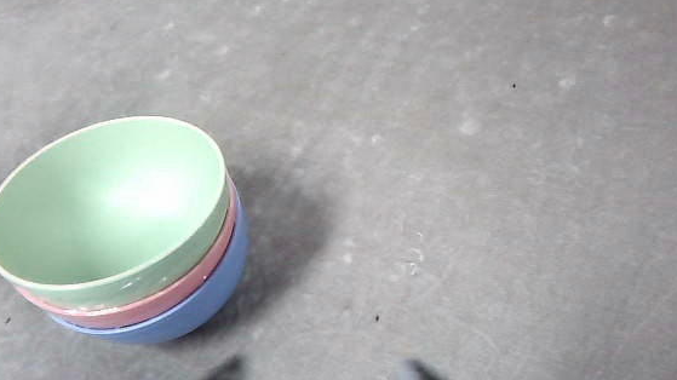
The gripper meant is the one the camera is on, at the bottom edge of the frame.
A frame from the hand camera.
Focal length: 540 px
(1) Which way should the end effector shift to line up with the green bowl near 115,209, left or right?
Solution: left
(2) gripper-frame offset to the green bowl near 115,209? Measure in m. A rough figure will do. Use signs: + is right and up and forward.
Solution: (-0.16, -0.04, 0.29)
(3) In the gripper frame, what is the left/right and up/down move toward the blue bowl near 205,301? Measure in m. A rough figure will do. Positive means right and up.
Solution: (-0.07, -0.07)
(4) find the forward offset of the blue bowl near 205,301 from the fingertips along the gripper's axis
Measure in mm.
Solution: 196
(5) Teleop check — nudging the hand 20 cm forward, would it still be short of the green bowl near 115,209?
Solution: yes
